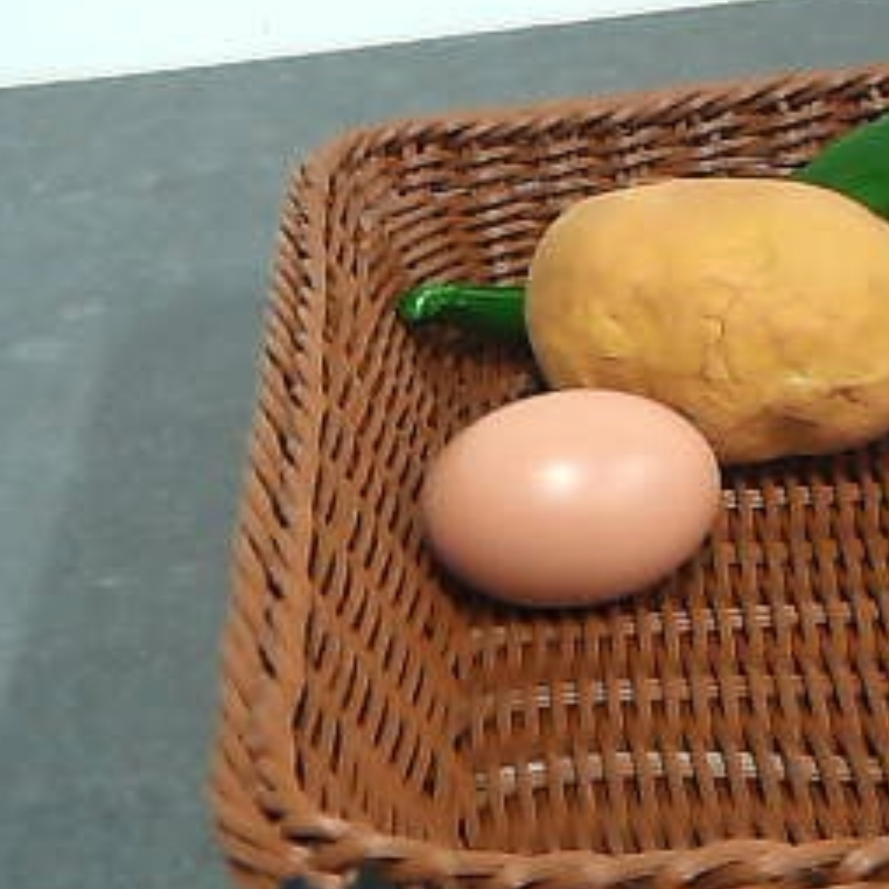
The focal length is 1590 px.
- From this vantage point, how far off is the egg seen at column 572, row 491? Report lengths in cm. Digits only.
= 30.6
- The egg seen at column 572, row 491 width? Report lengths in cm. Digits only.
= 4.2
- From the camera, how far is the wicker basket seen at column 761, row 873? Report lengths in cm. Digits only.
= 19.4
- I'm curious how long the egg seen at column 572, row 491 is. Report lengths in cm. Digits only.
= 6.0
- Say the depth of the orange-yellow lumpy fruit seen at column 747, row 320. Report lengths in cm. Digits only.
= 32.6
